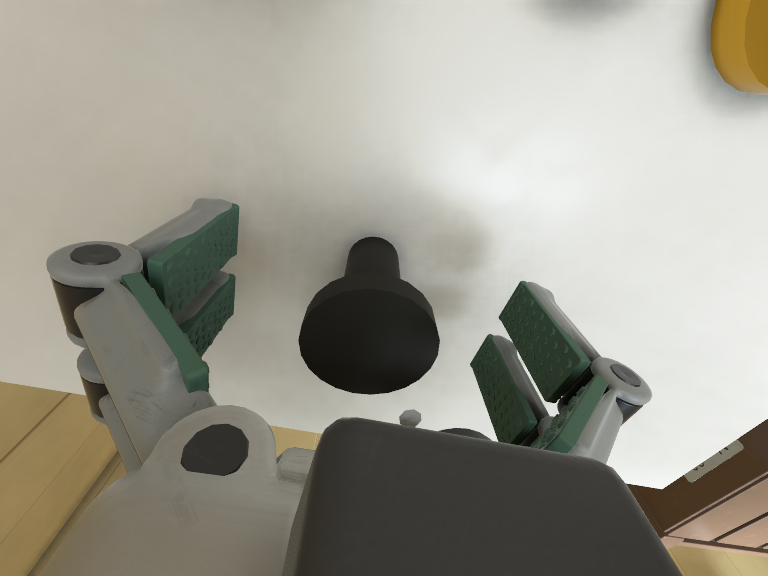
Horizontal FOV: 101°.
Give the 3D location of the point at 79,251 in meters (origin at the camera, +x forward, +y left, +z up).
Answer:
(0.069, 0.066, 0.008)

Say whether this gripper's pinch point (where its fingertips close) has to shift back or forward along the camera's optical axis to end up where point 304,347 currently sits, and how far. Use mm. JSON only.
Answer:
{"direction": "back", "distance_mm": 27}

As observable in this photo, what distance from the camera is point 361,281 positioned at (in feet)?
0.328

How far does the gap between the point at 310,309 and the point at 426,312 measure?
0.122 feet

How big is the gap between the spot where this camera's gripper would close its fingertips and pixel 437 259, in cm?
4.6

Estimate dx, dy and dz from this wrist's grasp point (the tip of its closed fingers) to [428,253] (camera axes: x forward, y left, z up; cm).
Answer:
(2.6, -2.7, 2.1)

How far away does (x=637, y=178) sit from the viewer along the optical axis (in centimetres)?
14.3

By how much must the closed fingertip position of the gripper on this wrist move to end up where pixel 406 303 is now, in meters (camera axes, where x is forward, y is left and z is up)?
(-0.037, -0.012, -0.001)

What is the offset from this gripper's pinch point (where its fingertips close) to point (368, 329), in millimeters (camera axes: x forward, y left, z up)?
(-31, 0, -10)

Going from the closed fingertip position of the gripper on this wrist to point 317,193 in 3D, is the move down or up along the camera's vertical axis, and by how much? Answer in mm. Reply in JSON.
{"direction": "up", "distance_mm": 47}

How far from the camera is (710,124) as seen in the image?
0.132m

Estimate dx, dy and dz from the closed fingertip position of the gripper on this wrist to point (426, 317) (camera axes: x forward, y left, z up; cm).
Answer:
(-3.4, -1.8, -0.6)

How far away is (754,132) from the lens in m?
0.133

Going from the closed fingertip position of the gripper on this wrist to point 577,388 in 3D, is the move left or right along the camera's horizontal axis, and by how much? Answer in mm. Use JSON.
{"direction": "right", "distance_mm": 64}

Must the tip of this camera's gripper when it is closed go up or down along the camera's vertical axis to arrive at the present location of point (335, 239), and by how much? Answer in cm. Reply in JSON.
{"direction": "up", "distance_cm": 2.8}

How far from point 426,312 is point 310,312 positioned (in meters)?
0.037

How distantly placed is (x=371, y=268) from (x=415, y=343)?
0.123 feet

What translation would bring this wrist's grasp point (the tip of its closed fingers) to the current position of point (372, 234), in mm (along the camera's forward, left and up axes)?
(20, 1, 30)

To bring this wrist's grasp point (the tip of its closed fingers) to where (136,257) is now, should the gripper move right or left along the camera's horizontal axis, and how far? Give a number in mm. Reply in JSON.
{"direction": "left", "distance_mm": 53}

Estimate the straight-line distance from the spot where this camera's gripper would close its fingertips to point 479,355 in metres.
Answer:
0.058
